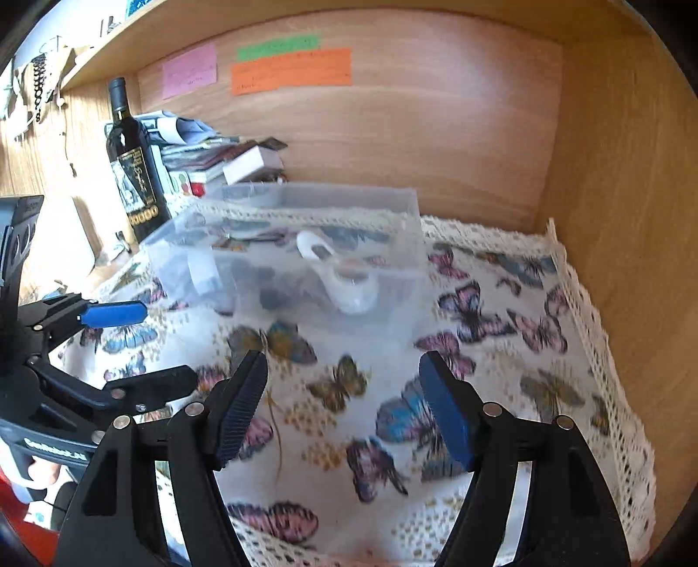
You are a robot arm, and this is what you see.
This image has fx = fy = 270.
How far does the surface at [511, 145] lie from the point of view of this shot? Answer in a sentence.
I'd say 11.6 inches.
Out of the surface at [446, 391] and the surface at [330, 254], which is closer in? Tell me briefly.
The surface at [446, 391], by the look of it.
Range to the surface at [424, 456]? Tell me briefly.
Roughly 5.4 inches from the viewpoint.
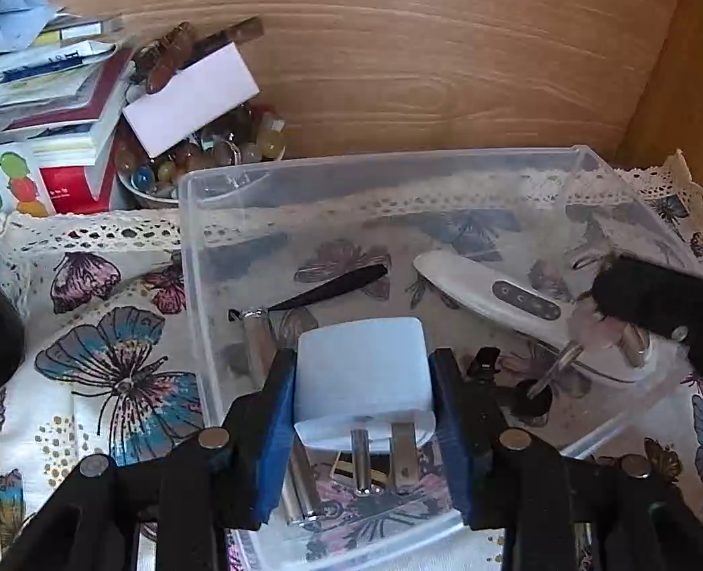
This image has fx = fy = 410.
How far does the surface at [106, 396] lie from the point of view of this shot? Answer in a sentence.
I'd say 6.3 inches.
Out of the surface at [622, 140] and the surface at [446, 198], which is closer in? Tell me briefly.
The surface at [446, 198], by the look of it.
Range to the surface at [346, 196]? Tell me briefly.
Roughly 9.7 inches from the viewpoint.
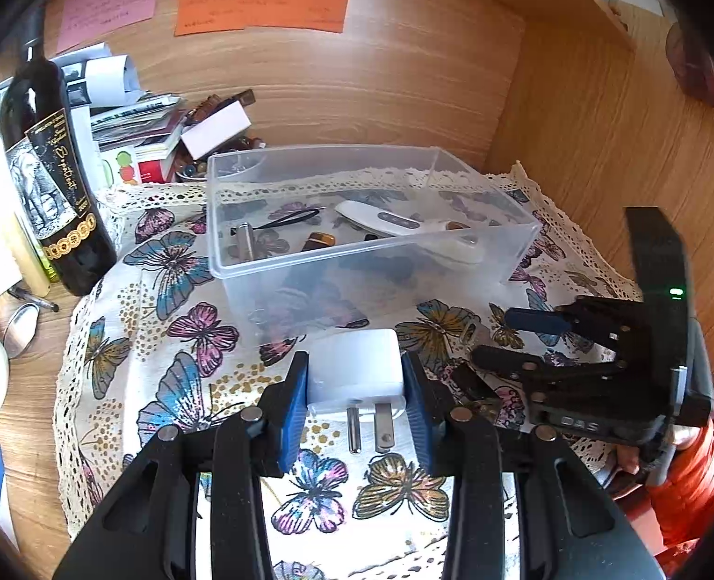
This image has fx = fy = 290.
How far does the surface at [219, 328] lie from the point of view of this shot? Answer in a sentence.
I'd say 7.0 inches.
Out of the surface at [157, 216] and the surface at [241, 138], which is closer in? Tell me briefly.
The surface at [157, 216], by the look of it.
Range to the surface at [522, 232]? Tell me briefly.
Roughly 8.1 inches from the viewpoint.
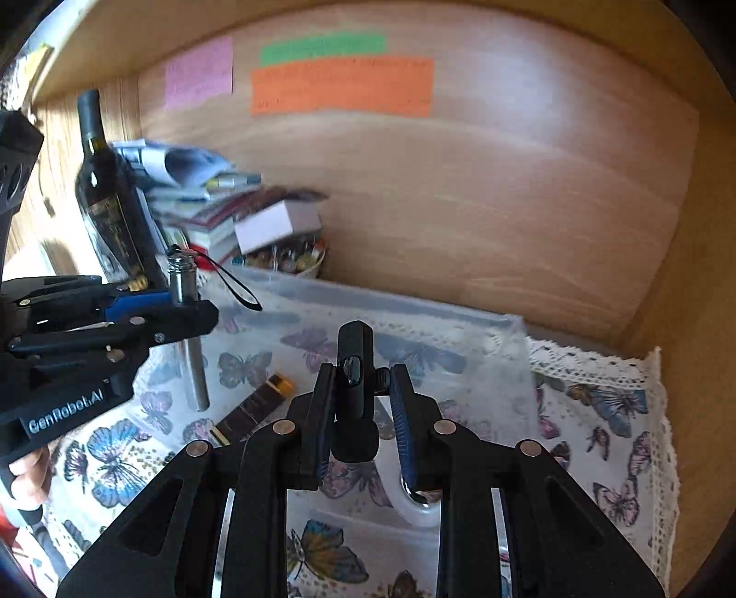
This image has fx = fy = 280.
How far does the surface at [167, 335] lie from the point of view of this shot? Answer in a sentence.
I'd say 4.1 inches.
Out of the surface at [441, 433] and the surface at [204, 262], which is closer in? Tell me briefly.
The surface at [441, 433], by the look of it.
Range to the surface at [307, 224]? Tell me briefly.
Roughly 11.7 inches from the viewpoint.
